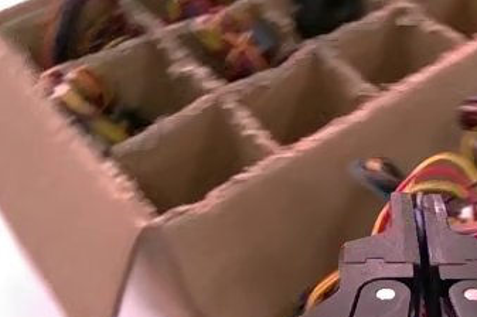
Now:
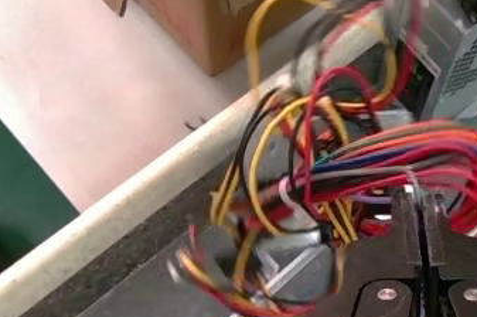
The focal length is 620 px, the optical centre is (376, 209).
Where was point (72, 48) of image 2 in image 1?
out of view
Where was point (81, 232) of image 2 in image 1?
out of view
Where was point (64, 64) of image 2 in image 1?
out of view
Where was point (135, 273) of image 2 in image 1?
out of view
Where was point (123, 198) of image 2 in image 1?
out of view
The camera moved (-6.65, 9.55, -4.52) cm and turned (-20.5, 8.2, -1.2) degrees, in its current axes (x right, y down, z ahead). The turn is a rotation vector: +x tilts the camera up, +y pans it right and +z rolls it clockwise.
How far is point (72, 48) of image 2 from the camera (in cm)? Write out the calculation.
In image 1: out of view, so can't triangulate
Depth ≈ 63.3 cm
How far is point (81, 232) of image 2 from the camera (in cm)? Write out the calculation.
In image 1: out of view, so can't triangulate
Depth ≈ 41.7 cm
